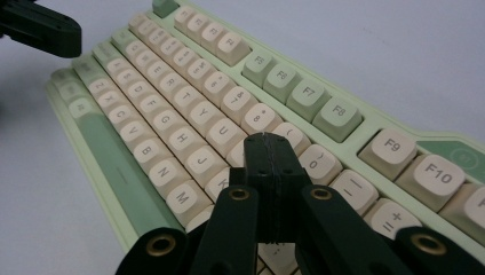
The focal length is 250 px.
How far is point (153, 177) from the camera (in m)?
0.13
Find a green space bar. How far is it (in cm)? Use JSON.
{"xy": [150, 215], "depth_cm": 12.0}
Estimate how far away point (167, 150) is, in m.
0.14
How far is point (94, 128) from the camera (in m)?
0.16
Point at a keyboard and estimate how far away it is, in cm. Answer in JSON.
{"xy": [181, 86], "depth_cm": 16.0}
